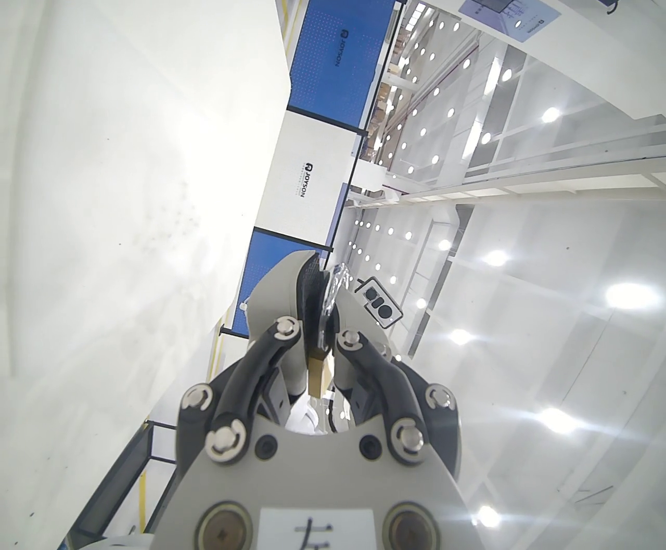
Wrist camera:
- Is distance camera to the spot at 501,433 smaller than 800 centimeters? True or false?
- true
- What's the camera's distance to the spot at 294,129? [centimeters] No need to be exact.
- 274 centimeters.
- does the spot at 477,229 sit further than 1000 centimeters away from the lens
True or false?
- false
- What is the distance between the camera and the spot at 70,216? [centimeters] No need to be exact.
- Depth: 13 centimeters.
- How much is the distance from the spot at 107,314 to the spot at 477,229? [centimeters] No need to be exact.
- Close to 507 centimeters.
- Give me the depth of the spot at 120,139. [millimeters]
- Close to 148 millimeters.
